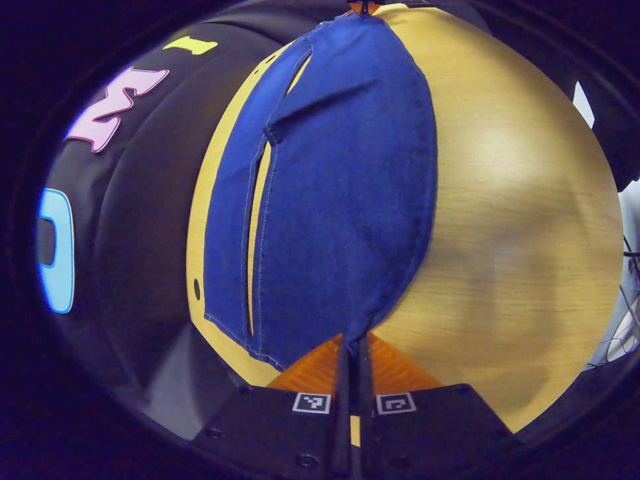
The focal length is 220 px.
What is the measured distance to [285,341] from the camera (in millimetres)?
185

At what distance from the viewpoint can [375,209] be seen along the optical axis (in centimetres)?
13.2

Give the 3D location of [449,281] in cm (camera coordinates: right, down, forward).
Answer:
(7.1, 2.7, 10.1)

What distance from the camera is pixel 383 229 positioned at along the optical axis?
127 millimetres

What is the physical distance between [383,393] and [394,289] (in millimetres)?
72

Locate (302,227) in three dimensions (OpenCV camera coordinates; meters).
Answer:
(-0.015, -0.012, 0.179)

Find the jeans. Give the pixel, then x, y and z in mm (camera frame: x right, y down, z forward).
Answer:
[343,199], at (16, -33, 151)

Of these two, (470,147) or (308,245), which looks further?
(308,245)

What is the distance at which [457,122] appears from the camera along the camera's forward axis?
98 mm

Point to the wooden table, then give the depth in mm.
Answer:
[516, 219], 76 mm

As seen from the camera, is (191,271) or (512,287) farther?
(191,271)

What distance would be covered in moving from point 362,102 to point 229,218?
9.49 inches

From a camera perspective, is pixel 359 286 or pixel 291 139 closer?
pixel 359 286

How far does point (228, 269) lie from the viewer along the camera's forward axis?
0.279 meters

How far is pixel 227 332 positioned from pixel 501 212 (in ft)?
1.189

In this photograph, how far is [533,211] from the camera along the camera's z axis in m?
0.069

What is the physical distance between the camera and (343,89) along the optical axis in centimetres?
15.5

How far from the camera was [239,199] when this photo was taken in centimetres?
27.5

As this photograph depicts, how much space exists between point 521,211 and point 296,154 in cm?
19.4
